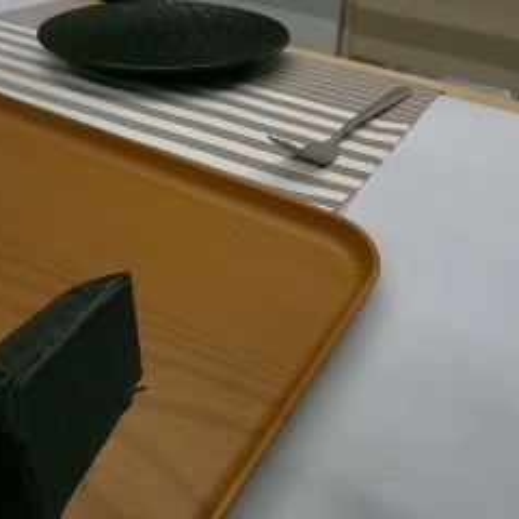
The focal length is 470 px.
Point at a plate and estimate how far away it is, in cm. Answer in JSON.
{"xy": [154, 35], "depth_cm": 43.3}
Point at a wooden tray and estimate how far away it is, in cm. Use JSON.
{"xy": [9, 204], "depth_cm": 22.5}
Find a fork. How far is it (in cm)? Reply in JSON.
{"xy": [318, 152], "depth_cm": 29.3}
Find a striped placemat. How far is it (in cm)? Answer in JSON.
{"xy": [204, 120], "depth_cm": 32.1}
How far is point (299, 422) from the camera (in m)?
0.153
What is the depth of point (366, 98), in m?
0.375
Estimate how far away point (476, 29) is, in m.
1.271
